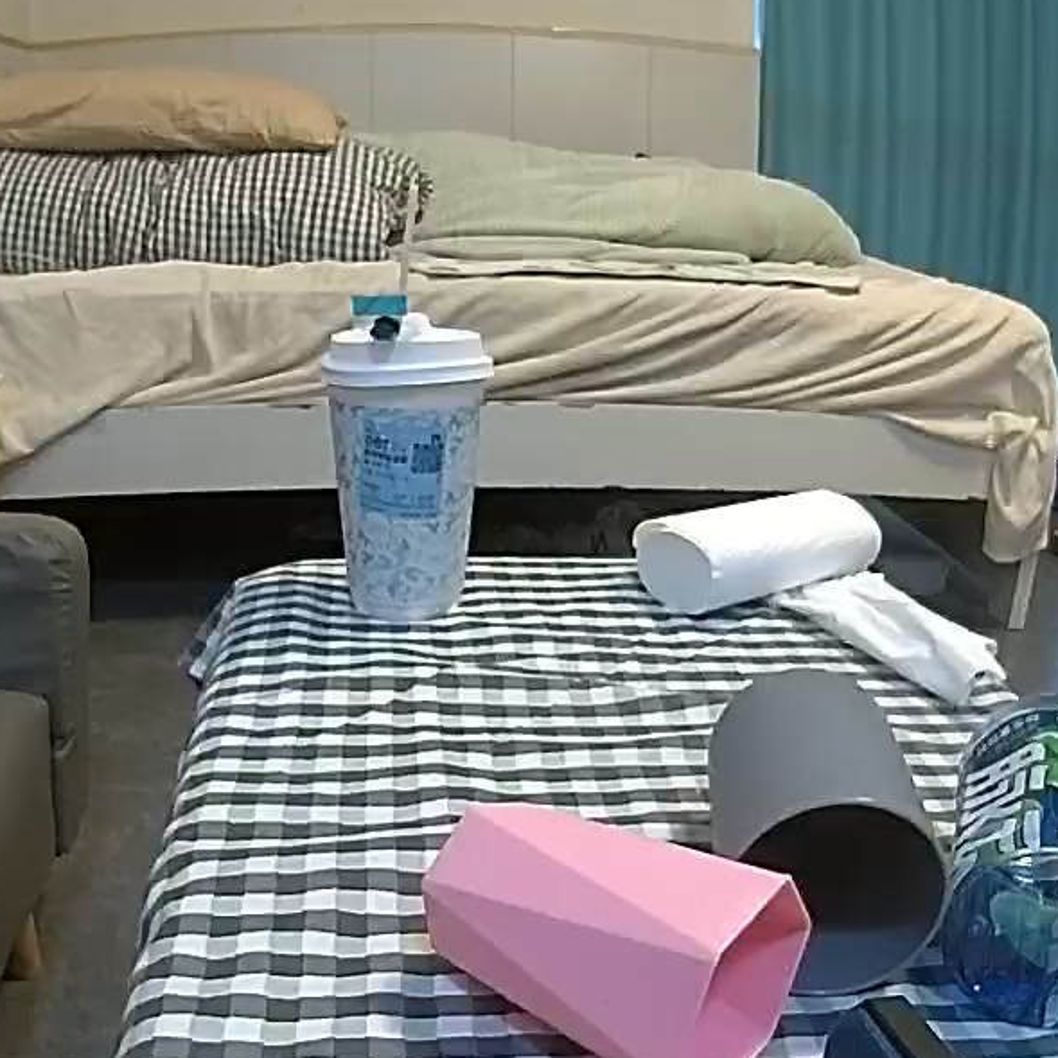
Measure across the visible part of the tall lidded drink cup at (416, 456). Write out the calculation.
True span ≈ 7.1 cm
Endpoints: (334, 467), (477, 449)
Span in the image = √((477 − 334)² + (467 − 449)²) = 144 px
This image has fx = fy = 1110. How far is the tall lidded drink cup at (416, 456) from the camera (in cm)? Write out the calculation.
Distance from the camera = focal length × true span ÷ span in the image = 1110 × 7.1 ÷ 144 = 54.7 cm
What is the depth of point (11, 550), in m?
0.93
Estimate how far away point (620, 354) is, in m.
1.61
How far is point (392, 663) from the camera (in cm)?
50.9
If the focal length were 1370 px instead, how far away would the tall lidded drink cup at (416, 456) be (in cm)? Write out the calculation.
Distance from the camera = focal length × true span ÷ span in the image = 1370 × 7.1 ÷ 144 = 67.5 cm
